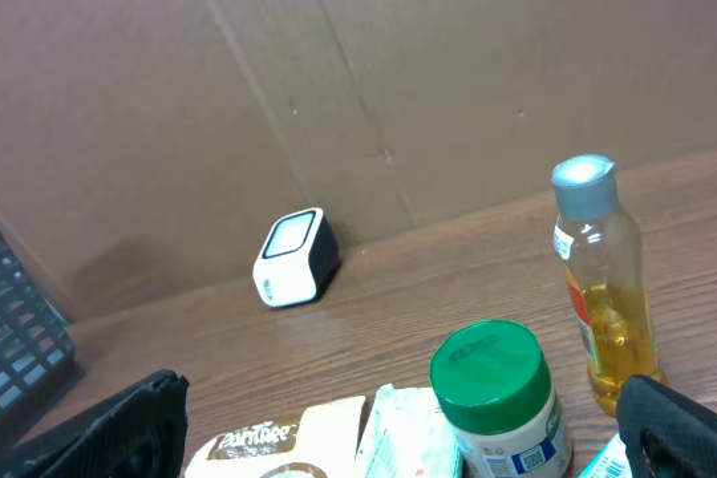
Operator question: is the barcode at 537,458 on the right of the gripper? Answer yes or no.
yes
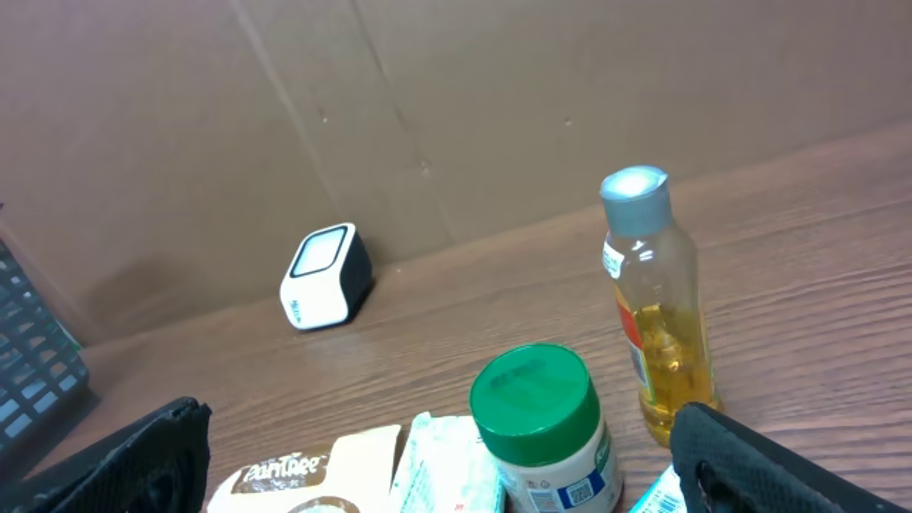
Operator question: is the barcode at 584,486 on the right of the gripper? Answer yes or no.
yes
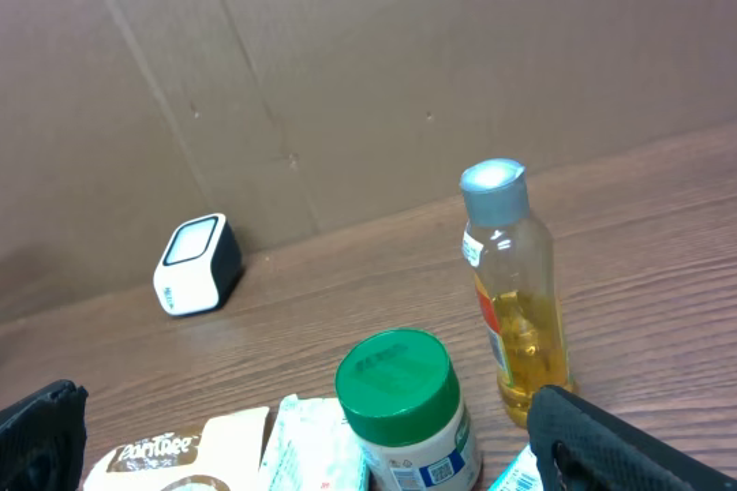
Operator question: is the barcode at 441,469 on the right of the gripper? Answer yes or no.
yes
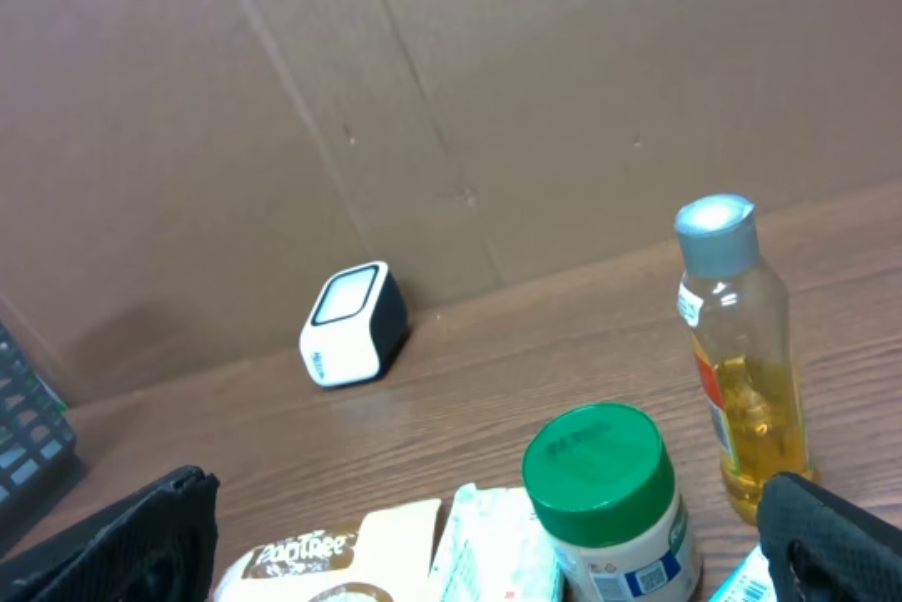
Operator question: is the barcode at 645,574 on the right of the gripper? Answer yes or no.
yes
